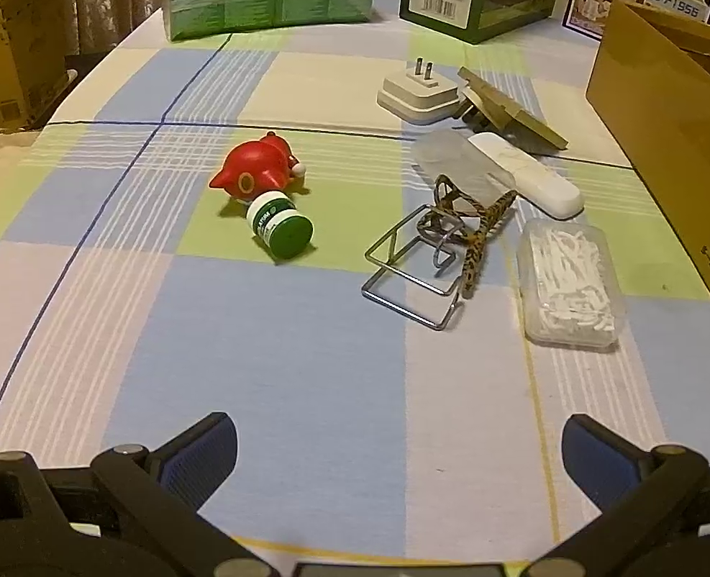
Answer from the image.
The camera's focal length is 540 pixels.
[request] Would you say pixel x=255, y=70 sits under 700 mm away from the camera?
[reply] yes
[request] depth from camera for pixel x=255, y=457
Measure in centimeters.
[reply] around 24.3 cm
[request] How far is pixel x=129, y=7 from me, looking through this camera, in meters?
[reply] around 1.516 m
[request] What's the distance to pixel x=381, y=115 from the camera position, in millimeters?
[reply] around 478 mm
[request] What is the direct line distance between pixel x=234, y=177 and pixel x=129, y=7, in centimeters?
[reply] around 160.8 cm
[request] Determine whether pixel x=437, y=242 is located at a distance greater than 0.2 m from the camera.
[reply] yes
